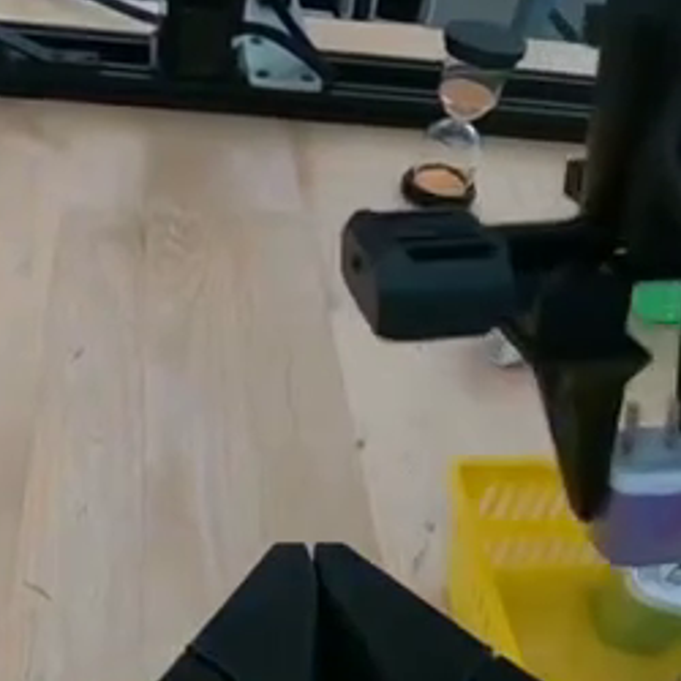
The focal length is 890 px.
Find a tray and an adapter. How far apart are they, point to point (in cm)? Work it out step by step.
Tray: at (546, 587), depth ≈ 34.2 cm
Adapter: at (655, 508), depth ≈ 26.5 cm
Offset in the image plane ≈ 3.8 cm
Depth offset = 34.2 − 26.5 = 7.7 cm
Total distance = √(offset in the image plane² + depth offset²) = √(3.8² + 7.7²) = 8.6 cm
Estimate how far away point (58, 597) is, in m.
0.318
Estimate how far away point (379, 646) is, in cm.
7.6
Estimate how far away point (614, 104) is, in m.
0.212
